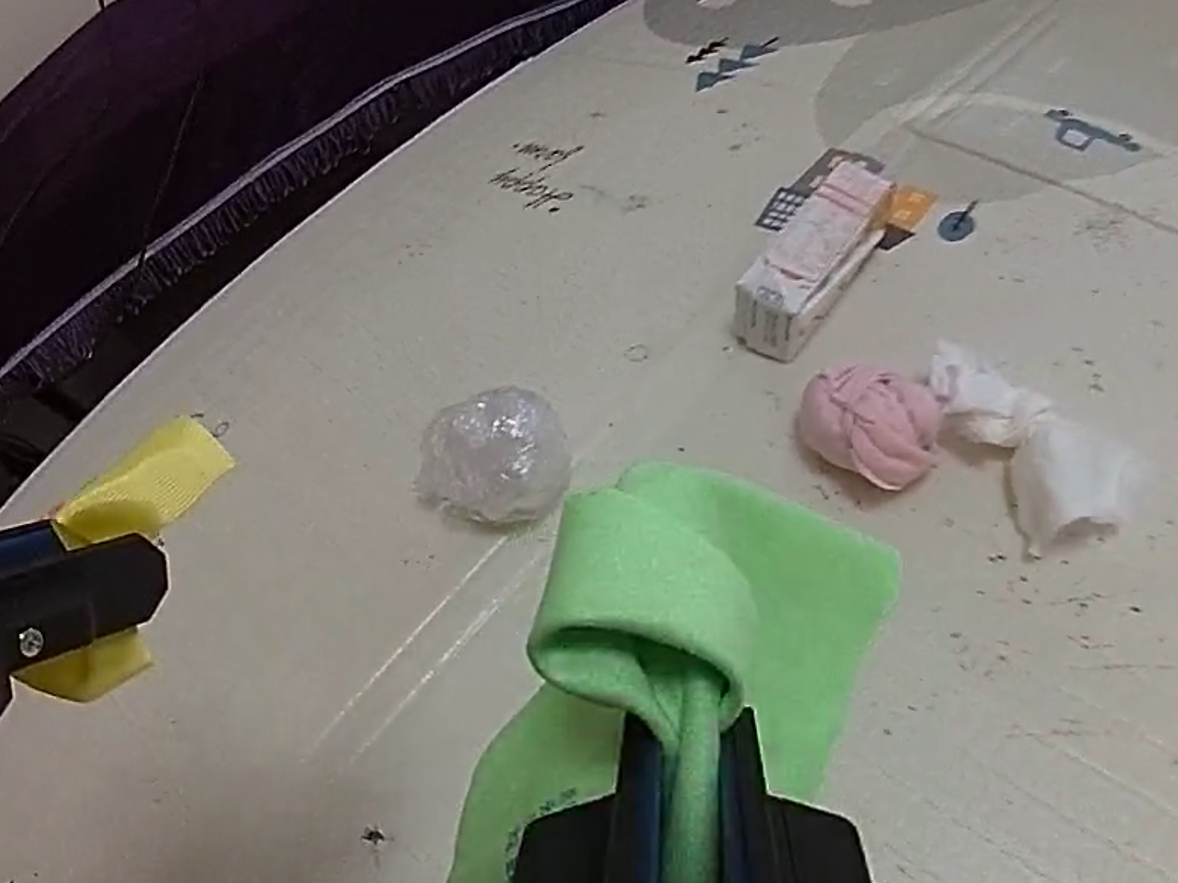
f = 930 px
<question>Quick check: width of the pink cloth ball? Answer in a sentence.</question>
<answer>The pink cloth ball is roughly 7.2 cm across.</answer>
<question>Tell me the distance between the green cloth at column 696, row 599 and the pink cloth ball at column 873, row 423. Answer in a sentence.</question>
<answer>A straight line from the green cloth at column 696, row 599 to the pink cloth ball at column 873, row 423 would be 32.1 cm long.</answer>
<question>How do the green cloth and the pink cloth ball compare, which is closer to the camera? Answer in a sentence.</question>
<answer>Of the green cloth and the pink cloth ball, the lower depth value goes to the green cloth.</answer>
